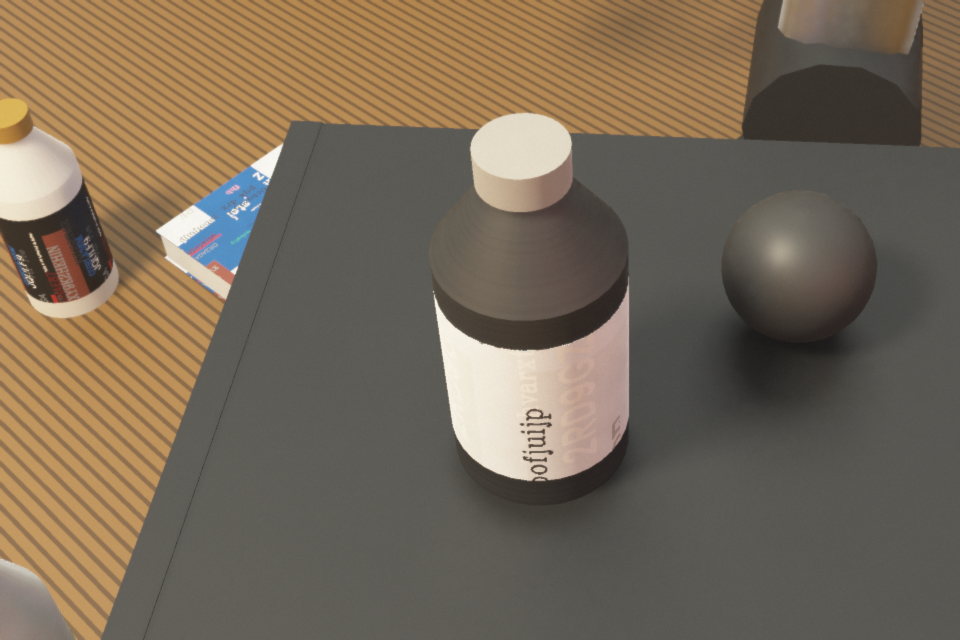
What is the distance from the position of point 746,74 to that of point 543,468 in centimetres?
70.9

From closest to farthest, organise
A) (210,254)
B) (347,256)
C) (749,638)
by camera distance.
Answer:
1. (749,638)
2. (347,256)
3. (210,254)

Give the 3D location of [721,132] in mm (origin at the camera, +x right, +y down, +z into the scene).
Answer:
(182, -142, 1085)

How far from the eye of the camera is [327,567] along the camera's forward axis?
49.6 cm

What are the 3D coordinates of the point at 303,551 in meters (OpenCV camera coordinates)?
(-0.062, 0.081, 0.501)

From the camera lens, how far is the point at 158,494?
52.2 cm

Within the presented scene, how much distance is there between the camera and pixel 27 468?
916mm

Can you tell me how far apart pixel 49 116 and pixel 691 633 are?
0.852 meters

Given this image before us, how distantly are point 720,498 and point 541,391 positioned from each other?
0.087 meters

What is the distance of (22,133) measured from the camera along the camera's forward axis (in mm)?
912

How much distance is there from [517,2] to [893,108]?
436mm

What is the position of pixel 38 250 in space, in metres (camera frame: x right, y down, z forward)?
(-0.294, -0.046, 0.956)

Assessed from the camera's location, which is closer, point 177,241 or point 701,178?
point 701,178

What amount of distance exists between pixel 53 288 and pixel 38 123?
9.04 inches

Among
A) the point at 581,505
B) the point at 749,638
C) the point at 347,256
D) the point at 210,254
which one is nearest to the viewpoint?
the point at 749,638

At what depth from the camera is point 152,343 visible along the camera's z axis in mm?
982

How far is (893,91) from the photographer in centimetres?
85.9

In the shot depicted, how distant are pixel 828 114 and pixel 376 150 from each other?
1.167ft

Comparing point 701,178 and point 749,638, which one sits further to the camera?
point 701,178

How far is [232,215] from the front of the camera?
102.3cm

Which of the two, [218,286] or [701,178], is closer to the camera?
[701,178]

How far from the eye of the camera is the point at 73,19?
1.252m

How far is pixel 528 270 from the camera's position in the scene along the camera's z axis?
1.418 feet
